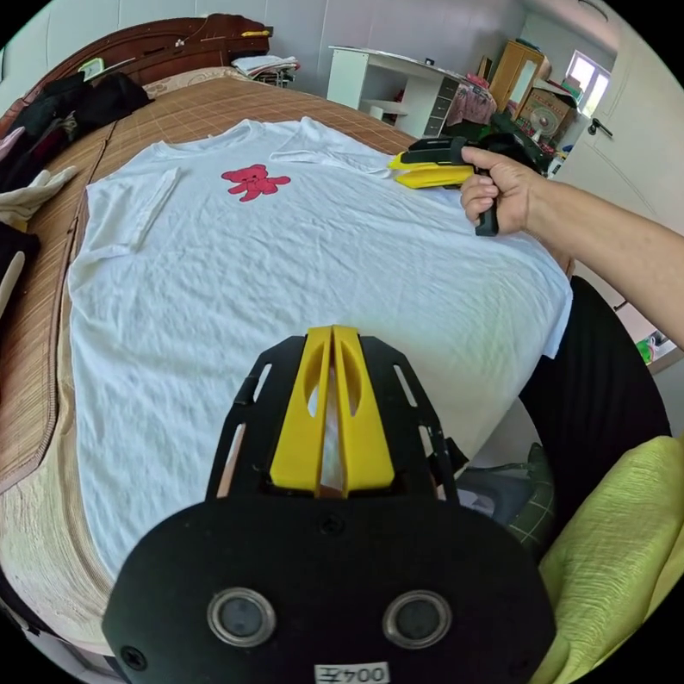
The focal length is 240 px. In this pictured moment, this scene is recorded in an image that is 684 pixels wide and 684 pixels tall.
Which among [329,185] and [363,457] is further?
[329,185]

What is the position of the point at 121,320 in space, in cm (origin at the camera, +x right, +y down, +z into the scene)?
(-23.3, -2.1, 19.1)

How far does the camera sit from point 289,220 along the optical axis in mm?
297

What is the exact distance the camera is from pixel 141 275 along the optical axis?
8.77 inches

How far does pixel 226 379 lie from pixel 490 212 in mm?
361

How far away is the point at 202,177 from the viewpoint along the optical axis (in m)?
0.327

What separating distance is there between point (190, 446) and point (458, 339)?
24.2cm

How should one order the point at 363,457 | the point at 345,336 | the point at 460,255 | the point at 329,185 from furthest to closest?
the point at 329,185, the point at 460,255, the point at 345,336, the point at 363,457

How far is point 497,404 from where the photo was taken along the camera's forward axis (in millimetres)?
199

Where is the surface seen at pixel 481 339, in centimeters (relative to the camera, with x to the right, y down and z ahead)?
(13.8, -0.1, 22.0)

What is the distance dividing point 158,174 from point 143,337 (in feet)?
1.244

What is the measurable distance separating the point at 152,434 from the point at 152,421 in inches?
0.45

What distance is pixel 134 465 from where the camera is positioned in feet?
0.411

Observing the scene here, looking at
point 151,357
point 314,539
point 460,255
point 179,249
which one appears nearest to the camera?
point 314,539

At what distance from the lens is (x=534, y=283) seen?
27.5cm

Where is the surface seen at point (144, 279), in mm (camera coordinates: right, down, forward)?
(-231, -72, 221)

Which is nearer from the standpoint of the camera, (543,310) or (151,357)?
(151,357)

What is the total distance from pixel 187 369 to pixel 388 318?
18.5 cm

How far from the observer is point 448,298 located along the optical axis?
24.2 centimetres

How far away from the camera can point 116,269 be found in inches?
8.61

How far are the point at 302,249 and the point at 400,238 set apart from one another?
0.132m

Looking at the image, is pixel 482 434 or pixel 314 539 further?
pixel 482 434

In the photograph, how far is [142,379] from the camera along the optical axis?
0.548 ft
